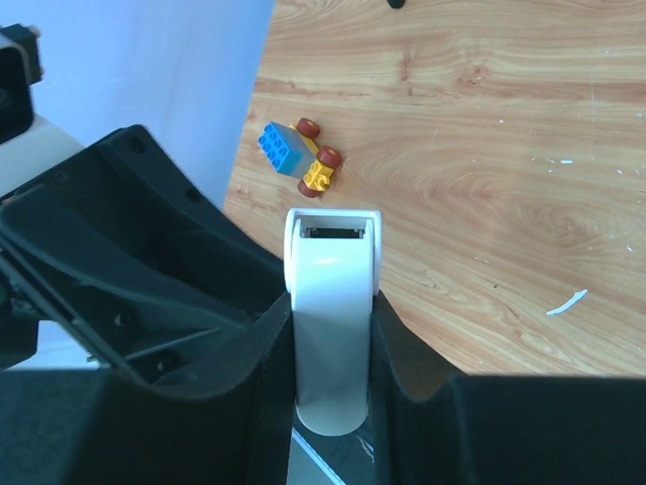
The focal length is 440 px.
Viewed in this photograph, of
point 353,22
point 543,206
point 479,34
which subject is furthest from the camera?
point 353,22

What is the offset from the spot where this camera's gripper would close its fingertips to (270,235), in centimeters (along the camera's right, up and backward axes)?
(-7.8, 2.8, -46.5)

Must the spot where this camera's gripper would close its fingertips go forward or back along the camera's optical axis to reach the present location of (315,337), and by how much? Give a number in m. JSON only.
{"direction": "back", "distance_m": 0.030}

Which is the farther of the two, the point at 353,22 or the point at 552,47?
the point at 353,22

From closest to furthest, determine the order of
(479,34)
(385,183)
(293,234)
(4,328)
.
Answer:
(293,234) < (4,328) < (479,34) < (385,183)

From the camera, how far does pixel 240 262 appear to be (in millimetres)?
197

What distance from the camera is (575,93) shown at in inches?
12.41

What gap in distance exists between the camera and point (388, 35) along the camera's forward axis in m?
0.479

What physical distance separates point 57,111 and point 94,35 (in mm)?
117

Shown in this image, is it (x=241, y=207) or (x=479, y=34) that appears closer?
(x=479, y=34)

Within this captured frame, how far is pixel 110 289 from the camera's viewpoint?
167mm

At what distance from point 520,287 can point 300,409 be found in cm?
26.3

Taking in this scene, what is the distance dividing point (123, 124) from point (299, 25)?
30.2cm

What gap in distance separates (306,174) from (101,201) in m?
0.338

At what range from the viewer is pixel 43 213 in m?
0.166

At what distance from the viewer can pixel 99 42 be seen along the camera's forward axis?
626 millimetres

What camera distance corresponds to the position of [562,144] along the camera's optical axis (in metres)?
0.319

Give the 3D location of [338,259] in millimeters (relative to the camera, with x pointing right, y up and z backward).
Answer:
(4, -4, -115)

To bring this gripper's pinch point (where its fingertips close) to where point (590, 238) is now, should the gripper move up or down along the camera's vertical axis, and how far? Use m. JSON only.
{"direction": "up", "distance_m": 0.021}

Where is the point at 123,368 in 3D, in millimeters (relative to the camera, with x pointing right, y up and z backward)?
(-87, -55, -195)

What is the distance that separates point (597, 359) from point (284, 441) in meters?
0.272

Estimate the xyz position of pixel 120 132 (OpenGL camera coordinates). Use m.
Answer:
(-0.088, 0.048, -0.195)

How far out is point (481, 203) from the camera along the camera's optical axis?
1.205ft

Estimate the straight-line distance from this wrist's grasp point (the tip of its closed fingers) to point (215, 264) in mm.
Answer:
78

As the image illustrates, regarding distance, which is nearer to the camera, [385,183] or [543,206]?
[543,206]

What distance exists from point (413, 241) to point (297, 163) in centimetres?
16.8

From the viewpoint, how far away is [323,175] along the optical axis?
0.505 m
